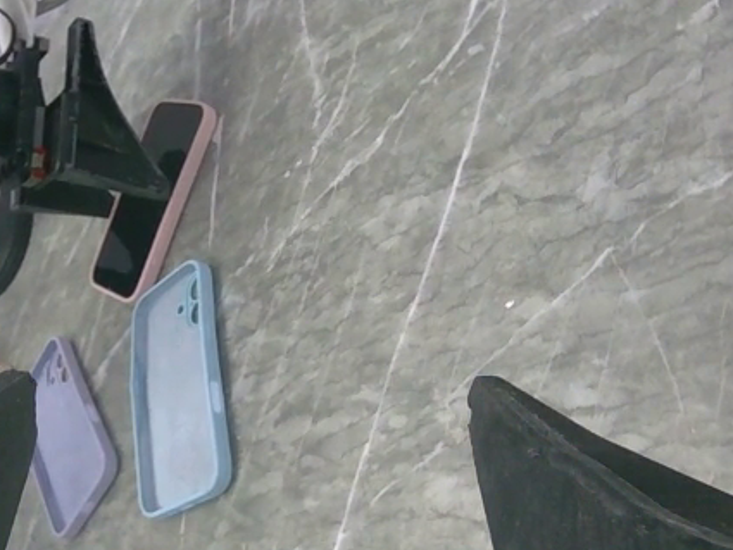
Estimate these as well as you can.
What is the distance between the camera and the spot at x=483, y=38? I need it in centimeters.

Estimated at 38.1 centimeters.

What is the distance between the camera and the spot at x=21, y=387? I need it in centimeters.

Estimated at 13.3 centimeters.

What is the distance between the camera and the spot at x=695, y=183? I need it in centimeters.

Estimated at 29.3 centimeters.

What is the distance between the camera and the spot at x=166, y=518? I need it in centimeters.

Estimated at 42.8 centimeters.

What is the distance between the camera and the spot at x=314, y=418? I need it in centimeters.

Estimated at 37.9 centimeters.

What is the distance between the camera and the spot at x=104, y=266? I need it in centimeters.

Estimated at 54.2 centimeters.

